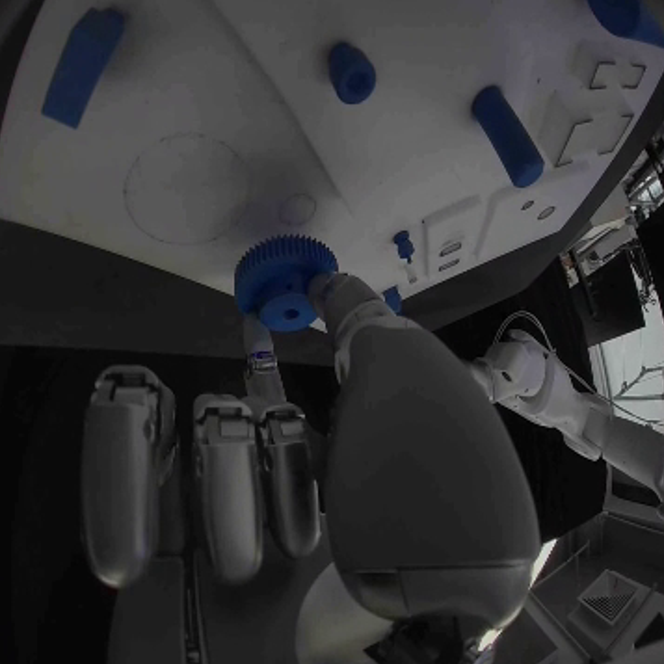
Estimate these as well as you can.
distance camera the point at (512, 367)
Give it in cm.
The point at (512, 367) sits about 32.8 centimetres away.

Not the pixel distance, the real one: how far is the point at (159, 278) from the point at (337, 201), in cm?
It's about 12.5 centimetres.

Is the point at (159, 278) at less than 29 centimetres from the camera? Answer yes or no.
Yes.

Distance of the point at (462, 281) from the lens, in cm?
It's about 37.9 centimetres away.

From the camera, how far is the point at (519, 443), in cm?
Maybe 112.7 centimetres.

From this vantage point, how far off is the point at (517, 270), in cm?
40.9 centimetres.

